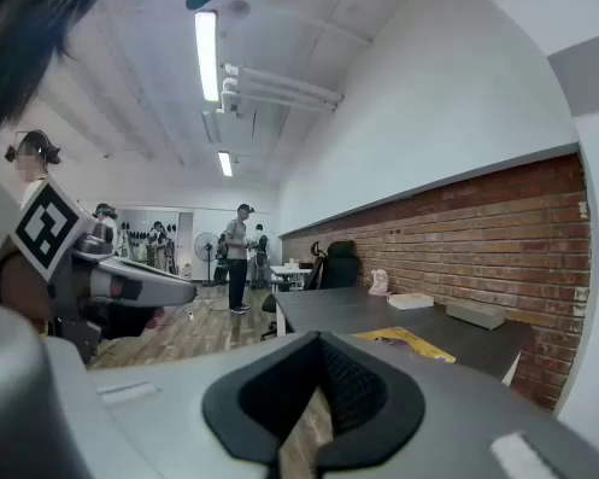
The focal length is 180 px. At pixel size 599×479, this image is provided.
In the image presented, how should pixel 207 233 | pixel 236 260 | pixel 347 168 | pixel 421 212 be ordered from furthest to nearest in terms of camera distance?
pixel 207 233 > pixel 236 260 > pixel 347 168 > pixel 421 212

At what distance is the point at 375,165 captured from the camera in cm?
123.7

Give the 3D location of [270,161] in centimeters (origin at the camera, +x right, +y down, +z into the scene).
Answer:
(-71.1, -186.1, 416.3)

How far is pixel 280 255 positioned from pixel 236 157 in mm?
2809

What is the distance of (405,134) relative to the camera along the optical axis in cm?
93.3

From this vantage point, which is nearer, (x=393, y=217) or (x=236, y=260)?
(x=393, y=217)

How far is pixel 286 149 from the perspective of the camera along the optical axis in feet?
11.767

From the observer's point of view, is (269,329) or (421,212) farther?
(269,329)

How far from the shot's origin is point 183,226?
4.734m

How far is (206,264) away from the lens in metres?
4.685

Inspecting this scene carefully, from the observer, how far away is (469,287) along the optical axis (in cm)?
65.2

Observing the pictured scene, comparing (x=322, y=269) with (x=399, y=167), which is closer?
(x=399, y=167)

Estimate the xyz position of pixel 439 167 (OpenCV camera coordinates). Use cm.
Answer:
(69.2, -37.2, 72.3)

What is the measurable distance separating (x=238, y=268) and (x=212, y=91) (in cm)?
259.2

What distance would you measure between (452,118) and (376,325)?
1.048 meters

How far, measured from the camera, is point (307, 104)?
1886 millimetres

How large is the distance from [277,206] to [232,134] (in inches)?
104.88

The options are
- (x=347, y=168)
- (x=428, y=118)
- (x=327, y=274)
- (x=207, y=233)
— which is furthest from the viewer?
(x=207, y=233)

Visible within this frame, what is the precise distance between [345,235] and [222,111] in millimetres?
2238

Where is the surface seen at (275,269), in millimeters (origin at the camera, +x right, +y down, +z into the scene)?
(-371, 457, 2756)

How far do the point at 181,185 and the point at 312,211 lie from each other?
4.225 metres

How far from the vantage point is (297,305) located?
96.5 cm

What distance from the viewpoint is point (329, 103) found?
187.5 cm
